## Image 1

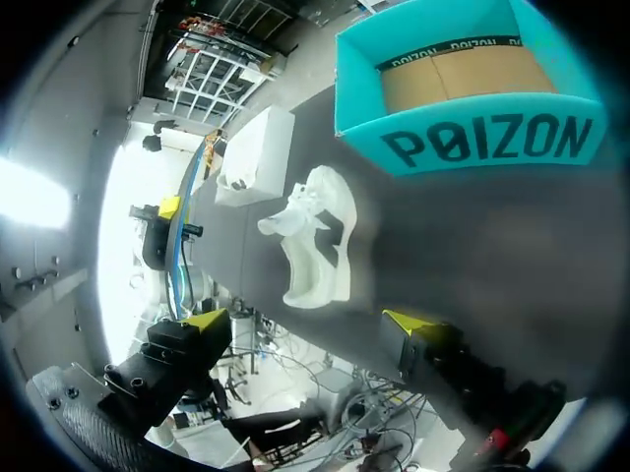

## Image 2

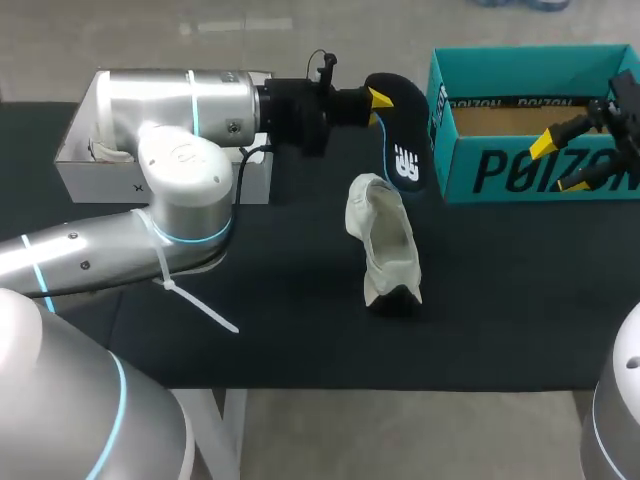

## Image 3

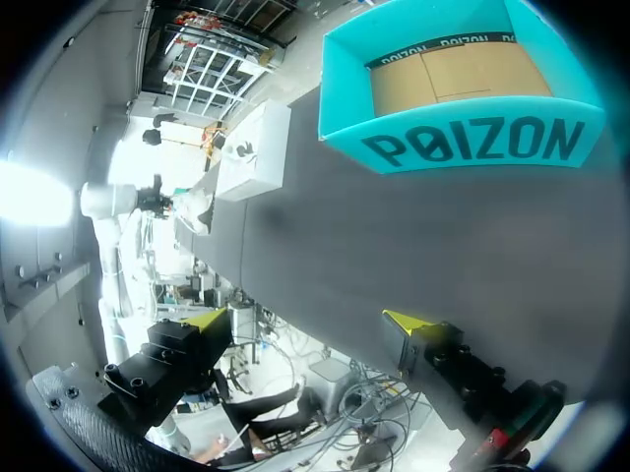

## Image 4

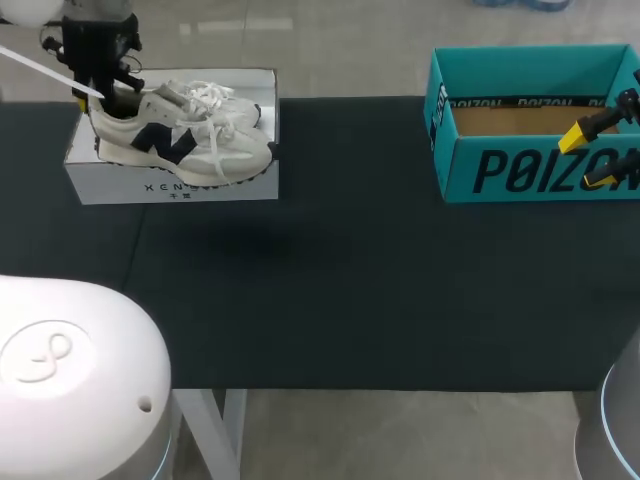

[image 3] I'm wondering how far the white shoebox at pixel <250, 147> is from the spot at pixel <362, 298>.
In the real scene, the spot at pixel <362, 298> and the white shoebox at pixel <250, 147> are separated by 63.8 cm, point to point.
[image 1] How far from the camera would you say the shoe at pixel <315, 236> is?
The camera is separated from the shoe at pixel <315, 236> by 36.1 cm.
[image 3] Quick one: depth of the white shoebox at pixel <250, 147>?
The camera depth at the white shoebox at pixel <250, 147> is 69.9 cm.
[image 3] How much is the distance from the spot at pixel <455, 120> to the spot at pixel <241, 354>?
Measured in 3D, the distance from the spot at pixel <455, 120> to the spot at pixel <241, 354> is 323.9 cm.
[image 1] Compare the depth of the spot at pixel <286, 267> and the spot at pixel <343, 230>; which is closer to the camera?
Of the spot at pixel <286, 267> and the spot at pixel <343, 230>, the shallower in depth is the spot at pixel <343, 230>.
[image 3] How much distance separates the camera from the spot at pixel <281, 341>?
The estimated depth of the spot at pixel <281, 341> from the camera is 185.9 cm.
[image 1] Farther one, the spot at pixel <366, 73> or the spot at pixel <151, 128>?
Between the spot at pixel <366, 73> and the spot at pixel <151, 128>, the greater distance from the camera belongs to the spot at pixel <151, 128>.
